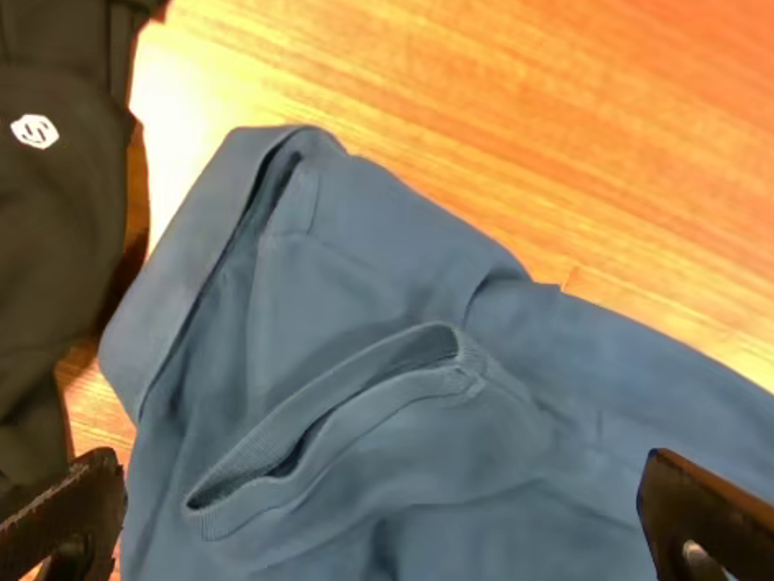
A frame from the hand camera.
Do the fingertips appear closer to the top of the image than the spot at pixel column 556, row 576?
Yes.
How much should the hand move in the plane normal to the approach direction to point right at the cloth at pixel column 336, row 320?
Left by 2.7 cm / down by 7.3 cm.
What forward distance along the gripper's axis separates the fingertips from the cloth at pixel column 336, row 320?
18.4 cm.
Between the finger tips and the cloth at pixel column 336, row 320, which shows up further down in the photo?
The finger tips.
